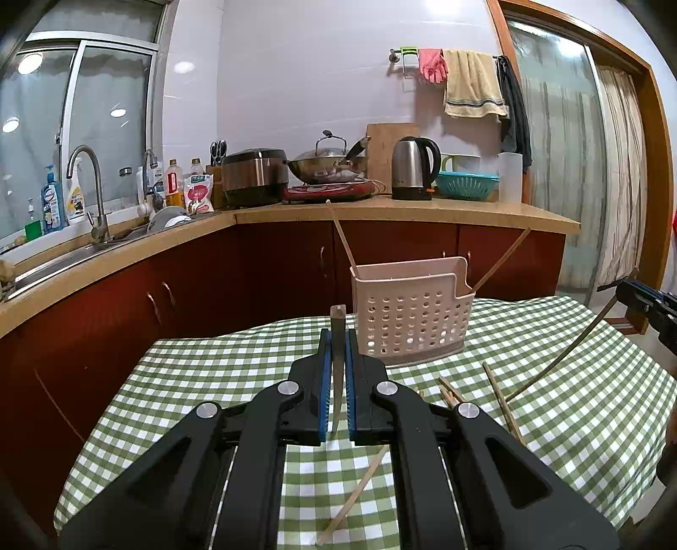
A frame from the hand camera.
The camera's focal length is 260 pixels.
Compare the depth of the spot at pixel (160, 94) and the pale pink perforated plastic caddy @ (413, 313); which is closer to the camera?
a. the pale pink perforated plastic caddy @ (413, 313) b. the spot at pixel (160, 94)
a
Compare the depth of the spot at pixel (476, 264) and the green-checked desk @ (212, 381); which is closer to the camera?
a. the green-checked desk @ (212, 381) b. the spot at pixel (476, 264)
a
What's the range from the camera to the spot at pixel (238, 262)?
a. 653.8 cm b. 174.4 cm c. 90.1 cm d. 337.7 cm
c
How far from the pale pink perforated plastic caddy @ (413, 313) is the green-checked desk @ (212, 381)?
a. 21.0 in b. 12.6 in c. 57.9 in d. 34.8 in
b
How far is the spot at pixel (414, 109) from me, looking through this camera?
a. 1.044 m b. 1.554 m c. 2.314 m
a
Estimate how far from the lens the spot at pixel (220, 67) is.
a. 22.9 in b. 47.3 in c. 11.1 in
b
